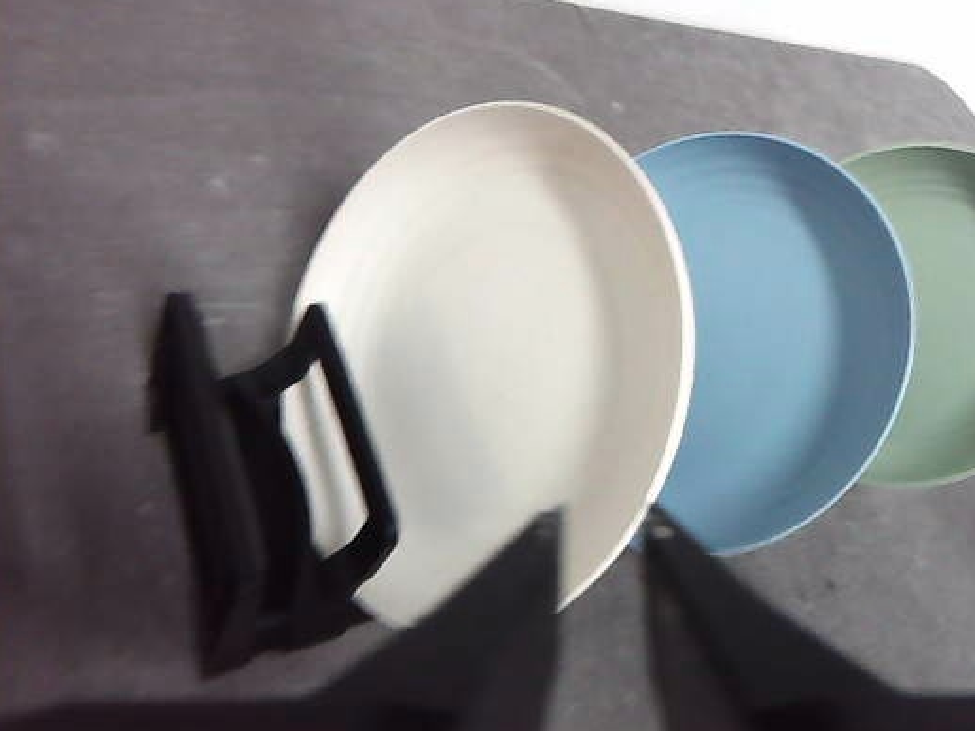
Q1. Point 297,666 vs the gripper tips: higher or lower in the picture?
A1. Lower

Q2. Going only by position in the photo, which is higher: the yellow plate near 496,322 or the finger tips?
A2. The yellow plate near 496,322

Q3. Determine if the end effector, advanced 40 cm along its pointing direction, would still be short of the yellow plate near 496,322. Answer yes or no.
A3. No

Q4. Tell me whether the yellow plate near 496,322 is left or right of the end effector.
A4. left

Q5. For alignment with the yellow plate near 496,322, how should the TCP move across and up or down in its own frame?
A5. Left 4.4 cm, down 3.7 cm

